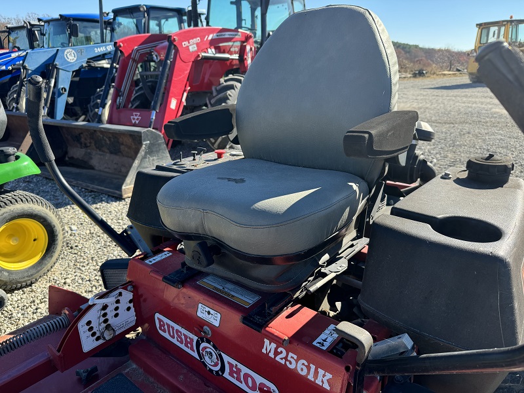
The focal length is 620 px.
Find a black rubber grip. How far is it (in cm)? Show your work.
Location: (37, 119)
Opposite edges: (32, 76), (44, 163)
Span in the image = sqrt((44 - 32)^2 + (163 - 76)^2) = 88 px
Actual span: about 21.1 cm
Depth = focal length * actual span / span in the image = 620 * 21.1 / 88 = 148.7 cm
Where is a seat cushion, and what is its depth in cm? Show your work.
Location: (261, 205)
Opposite edges: (159, 205), (359, 204)
Span in the image = sqrt((359 - 159)^2 + (205 - 204)^2) = 200 px
Actual span: about 40.9 cm
Depth = focal length * actual span / span in the image = 620 * 40.9 / 200 = 126.8 cm
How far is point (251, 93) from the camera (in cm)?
160.2
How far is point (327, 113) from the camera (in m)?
1.470
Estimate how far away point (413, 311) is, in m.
1.220
